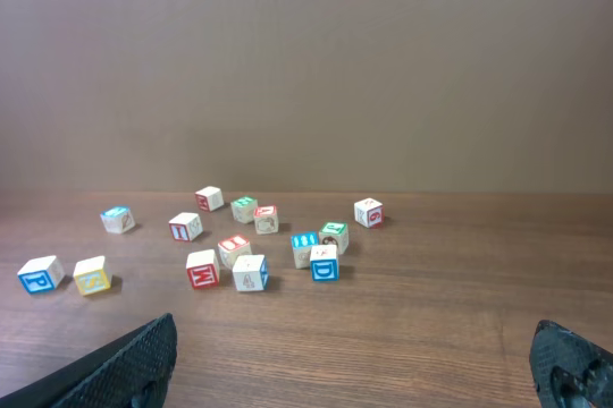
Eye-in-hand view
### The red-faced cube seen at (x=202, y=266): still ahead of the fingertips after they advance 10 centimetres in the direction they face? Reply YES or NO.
YES.

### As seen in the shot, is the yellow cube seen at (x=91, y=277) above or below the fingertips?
Above.

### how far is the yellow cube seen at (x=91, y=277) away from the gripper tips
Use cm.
44.4

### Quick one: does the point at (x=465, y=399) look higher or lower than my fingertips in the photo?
Lower.

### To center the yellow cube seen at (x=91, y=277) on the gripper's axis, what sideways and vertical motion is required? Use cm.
left: 30.3, down: 18.0

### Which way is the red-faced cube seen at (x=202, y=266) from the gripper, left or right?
left

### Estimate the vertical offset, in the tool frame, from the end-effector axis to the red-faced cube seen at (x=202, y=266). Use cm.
down: 16.5

